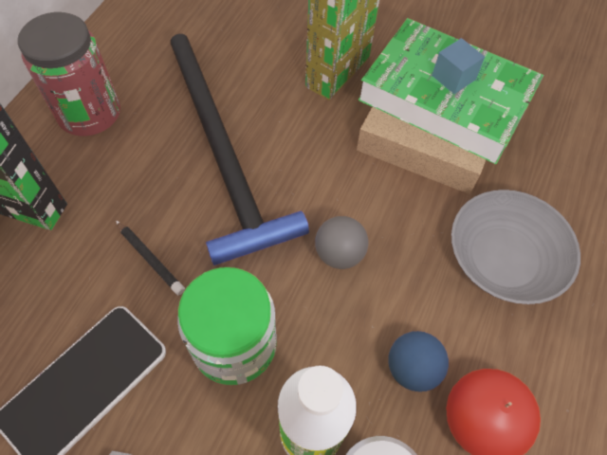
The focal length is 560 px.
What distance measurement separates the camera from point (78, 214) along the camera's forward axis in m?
0.640

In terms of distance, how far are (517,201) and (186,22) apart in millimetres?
509

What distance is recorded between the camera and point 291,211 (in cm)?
64.9

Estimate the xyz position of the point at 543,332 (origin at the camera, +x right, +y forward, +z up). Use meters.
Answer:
(0.251, 0.586, -0.109)

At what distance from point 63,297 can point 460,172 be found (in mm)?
456

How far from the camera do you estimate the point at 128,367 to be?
0.550 metres

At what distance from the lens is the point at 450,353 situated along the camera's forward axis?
22.55 inches

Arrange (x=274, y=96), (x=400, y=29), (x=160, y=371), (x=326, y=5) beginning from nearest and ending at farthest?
(x=160, y=371) < (x=326, y=5) < (x=400, y=29) < (x=274, y=96)

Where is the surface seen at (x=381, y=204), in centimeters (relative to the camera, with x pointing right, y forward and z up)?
(9.1, 65.6, 2.7)

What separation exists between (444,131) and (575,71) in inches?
10.42

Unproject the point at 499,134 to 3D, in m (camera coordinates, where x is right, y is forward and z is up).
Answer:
(0.213, 0.612, 0.102)

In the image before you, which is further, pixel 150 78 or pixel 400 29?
pixel 150 78

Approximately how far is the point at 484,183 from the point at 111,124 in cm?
46.1

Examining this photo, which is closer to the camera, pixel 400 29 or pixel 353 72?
pixel 400 29

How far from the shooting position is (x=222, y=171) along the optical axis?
65.0cm

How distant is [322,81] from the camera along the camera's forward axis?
0.709 meters

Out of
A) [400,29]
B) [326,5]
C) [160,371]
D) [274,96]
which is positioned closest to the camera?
[160,371]

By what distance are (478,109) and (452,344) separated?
26.1cm

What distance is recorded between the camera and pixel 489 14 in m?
0.815

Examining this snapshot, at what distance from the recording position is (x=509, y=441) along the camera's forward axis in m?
0.470

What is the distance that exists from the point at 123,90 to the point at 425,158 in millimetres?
396

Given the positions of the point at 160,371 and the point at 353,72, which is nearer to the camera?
the point at 160,371

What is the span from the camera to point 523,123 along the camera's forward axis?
719 millimetres
